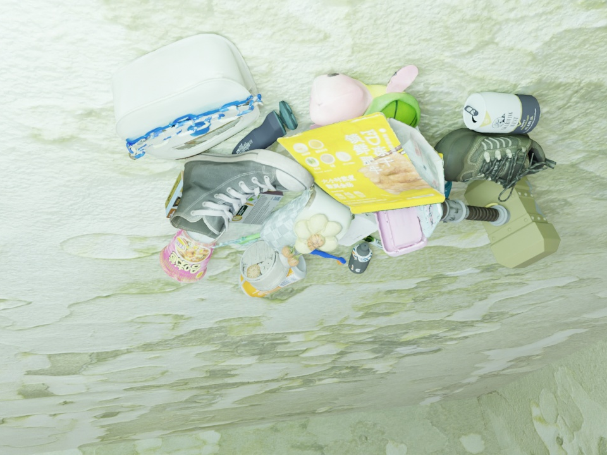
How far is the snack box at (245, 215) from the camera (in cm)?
103.9
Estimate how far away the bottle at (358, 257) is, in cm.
135.3
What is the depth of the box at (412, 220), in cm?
97.4
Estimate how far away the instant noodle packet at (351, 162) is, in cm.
83.0
